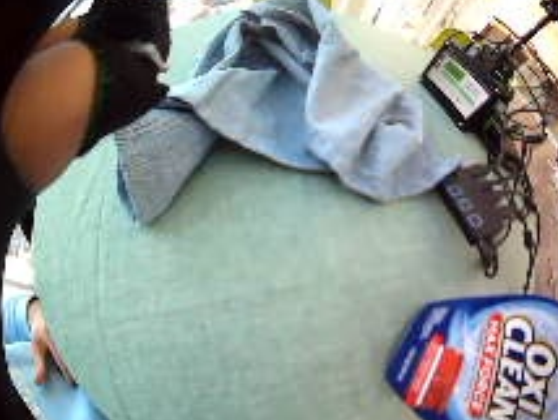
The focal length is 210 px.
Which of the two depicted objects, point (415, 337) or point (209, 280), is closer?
point (415, 337)

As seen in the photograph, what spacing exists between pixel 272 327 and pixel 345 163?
0.134 m

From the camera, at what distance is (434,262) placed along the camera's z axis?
0.498 feet

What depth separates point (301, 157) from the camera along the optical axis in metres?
0.174

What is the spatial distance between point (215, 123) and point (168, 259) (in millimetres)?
112

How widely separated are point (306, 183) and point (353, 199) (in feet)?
0.136

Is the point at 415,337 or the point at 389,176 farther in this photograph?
the point at 389,176

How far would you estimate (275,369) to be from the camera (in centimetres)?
12.4

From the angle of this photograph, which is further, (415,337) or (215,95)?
(215,95)

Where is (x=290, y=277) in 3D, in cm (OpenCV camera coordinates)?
(0.8, 4.9, 15.1)

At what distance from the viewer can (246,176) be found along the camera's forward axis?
18.3cm

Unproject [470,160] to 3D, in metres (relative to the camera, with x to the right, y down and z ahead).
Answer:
(0.260, -0.082, 0.211)

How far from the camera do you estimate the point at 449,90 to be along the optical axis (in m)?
0.234

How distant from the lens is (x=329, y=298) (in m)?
0.145

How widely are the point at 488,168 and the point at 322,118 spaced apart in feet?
0.697

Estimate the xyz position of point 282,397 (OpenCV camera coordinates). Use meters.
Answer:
(-0.002, 0.135, 0.114)

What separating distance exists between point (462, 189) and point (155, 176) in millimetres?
273

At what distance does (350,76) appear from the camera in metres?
0.186

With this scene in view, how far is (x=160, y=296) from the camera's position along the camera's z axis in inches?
5.82

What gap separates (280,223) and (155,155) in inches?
4.29

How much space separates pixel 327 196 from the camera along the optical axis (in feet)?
0.571
